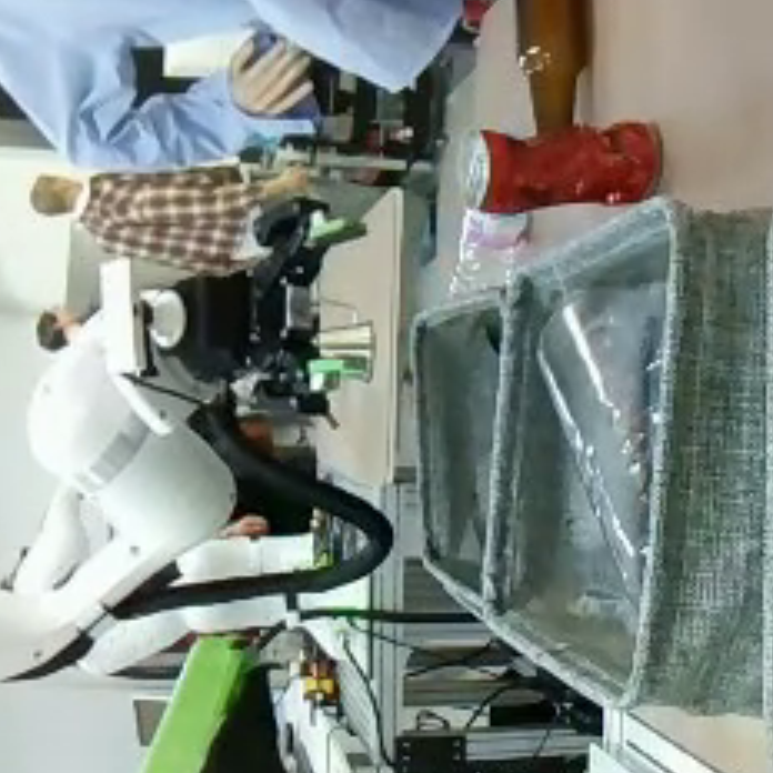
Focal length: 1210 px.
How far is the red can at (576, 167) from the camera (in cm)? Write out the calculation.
Actual span: about 12.2 cm
Endpoints: (466, 173), (659, 163)
Span in pixels = sqrt((659 - 466)^2 + (173 - 163)^2) = 193 px
Depth = focal length * actual span / span in pixels = 1210 * 12.2 / 193 = 76.5 cm
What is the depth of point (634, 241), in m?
0.58
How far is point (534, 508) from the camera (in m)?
0.75
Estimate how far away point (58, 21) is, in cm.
124.1
